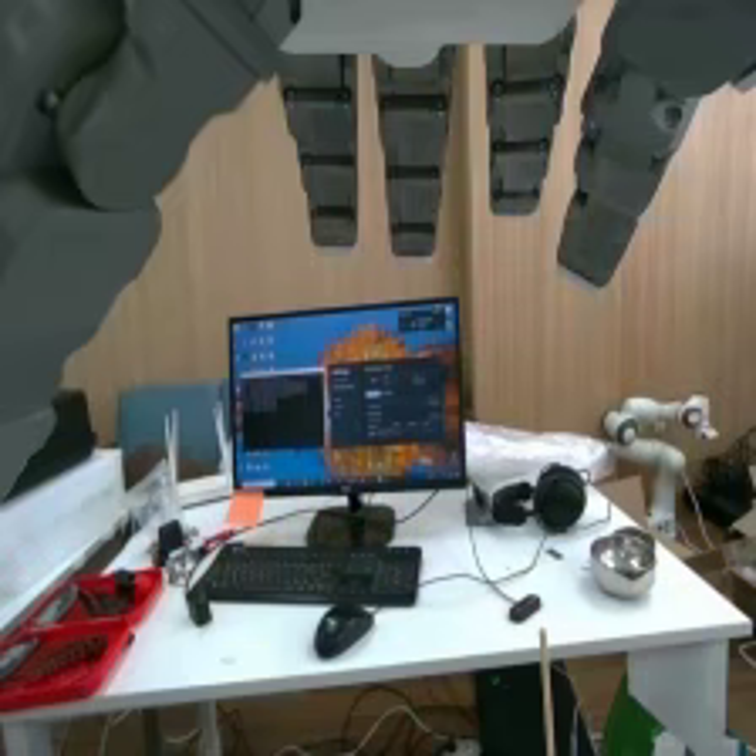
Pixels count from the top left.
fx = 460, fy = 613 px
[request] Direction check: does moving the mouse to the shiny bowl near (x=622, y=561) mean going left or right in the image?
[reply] Right
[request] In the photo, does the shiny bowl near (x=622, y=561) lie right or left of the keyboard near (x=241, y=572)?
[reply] Right
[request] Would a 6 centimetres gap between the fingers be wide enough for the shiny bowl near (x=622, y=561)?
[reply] No
